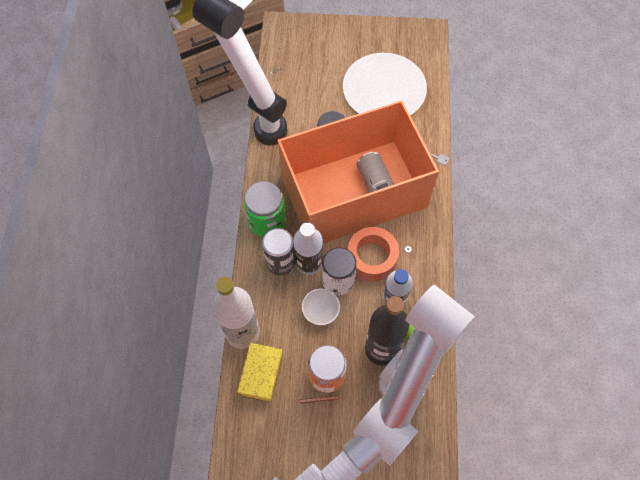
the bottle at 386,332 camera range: 4.2 ft
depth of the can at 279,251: 4.7 ft
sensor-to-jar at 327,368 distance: 4.4 ft
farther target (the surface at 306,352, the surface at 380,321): the surface at 306,352
